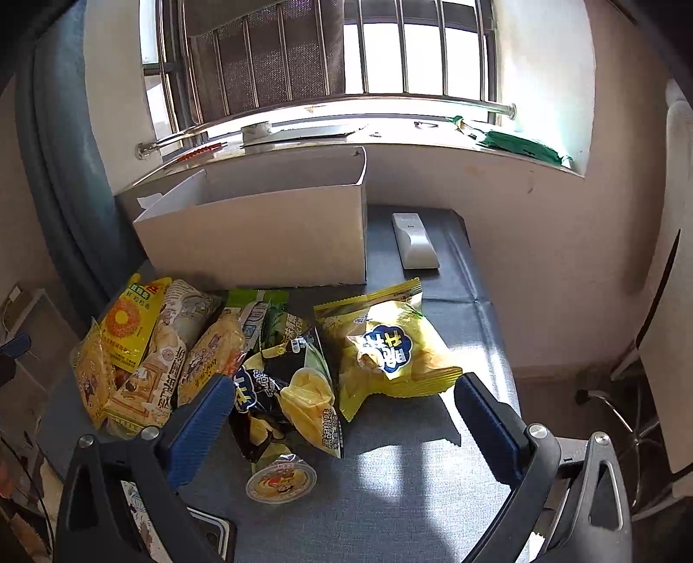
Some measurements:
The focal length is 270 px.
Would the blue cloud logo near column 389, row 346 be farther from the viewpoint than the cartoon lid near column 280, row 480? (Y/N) Y
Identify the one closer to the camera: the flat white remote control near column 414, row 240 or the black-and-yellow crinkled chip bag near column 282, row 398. the black-and-yellow crinkled chip bag
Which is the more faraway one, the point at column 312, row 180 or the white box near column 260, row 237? the point at column 312, row 180
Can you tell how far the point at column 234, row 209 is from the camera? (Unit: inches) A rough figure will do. around 10 in
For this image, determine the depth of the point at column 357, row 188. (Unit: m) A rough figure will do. around 0.23 m
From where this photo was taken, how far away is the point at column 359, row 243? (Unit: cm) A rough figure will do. around 27 cm
